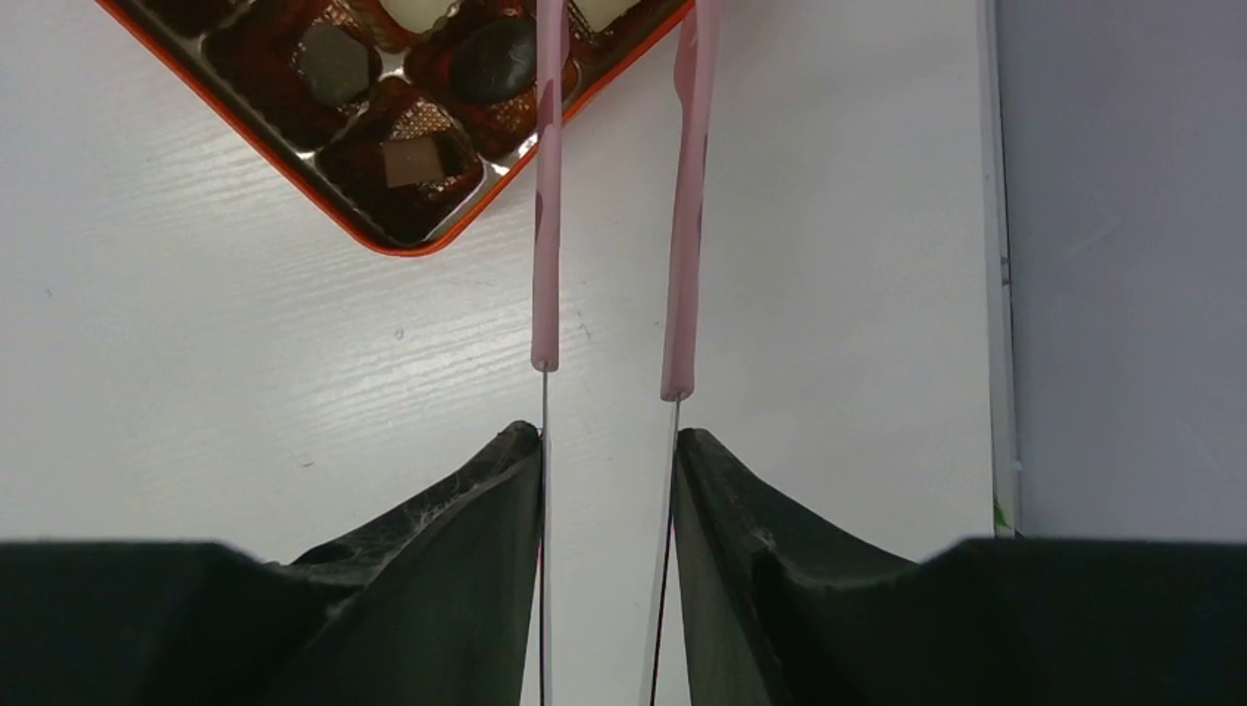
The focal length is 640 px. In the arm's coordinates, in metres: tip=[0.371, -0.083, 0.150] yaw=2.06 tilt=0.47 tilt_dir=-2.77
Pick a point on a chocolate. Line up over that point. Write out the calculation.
Chocolate: pixel (336, 72)
Where the gripper would land: (592, 263)
Error right in the picture ≈ -0.092 m
Error up in the picture ≈ 0.076 m
Picture right, in the arm's axes = (cos(yaw), sin(yaw)) = (cos(2.06), sin(2.06)) = (-0.470, 0.883)
Picture up, in the arm's axes = (-sin(yaw), cos(yaw)) = (-0.883, -0.470)
Move = error right × picture right + error up × picture up = -0.092 × (-0.470, 0.883) + 0.076 × (-0.883, -0.470) = (-0.024, -0.117) m
Target = tip + move = (0.371, -0.083) + (-0.024, -0.117) = (0.347, -0.200) m
Length of the move = √((-0.024)² + (-0.117)²) = 0.119 m
Lined up already (within 0.02 m)? 0.119 ≥ 0.02, so no
